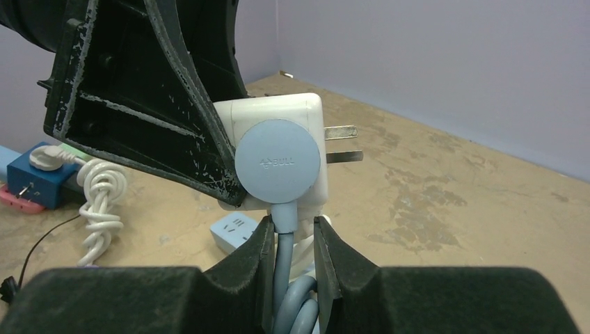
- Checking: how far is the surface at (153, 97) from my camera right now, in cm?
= 13.1
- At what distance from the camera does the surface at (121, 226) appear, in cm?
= 37.2
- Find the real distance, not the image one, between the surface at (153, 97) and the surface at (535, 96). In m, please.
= 0.609
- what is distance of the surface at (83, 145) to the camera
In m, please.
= 0.129
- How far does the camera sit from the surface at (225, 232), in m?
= 0.359
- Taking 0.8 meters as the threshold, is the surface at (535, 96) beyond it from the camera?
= no
